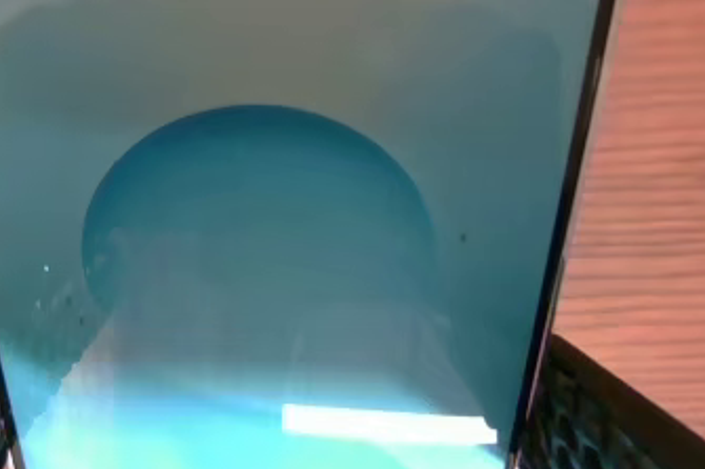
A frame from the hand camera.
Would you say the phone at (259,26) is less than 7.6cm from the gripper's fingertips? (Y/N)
Y

